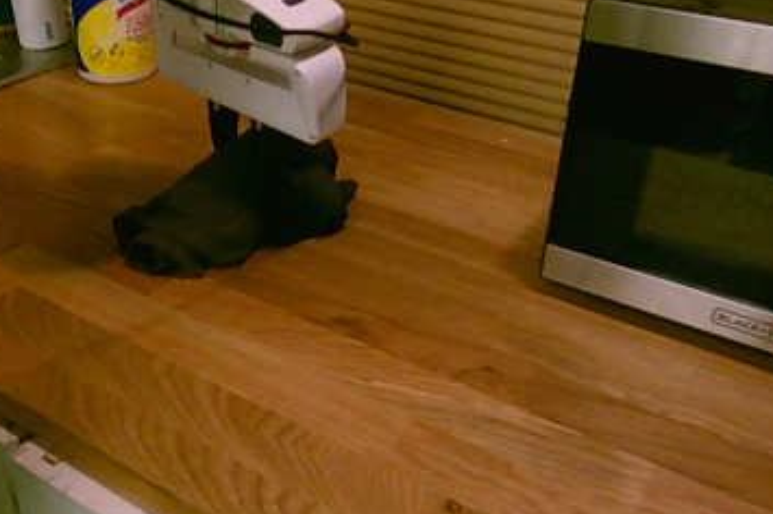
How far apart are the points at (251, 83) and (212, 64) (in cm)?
4.7
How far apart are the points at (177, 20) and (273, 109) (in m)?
0.121
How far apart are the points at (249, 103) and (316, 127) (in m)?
0.076
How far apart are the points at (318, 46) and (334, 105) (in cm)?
4.6
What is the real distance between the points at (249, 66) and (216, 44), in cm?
3.2
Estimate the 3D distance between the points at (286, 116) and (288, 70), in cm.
4.0
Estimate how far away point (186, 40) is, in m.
0.742
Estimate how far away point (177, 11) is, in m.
0.731
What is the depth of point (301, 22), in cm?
63.6
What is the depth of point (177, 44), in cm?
75.3
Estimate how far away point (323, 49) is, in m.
0.659
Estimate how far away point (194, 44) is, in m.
0.736
